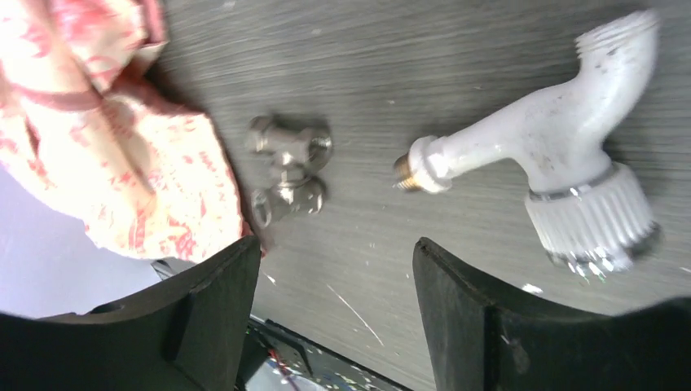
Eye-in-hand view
> Which side of the image, left or right, is farther from the ribbed round knob at (596, 227)?
Left
> Which thirds line could the fitting at (586, 203) reach without crossing the centre of the frame: right or left?
Right
> Which way, right or left, is the correct direction to pan the camera to centre the ribbed round knob at (596, 227)?
Right
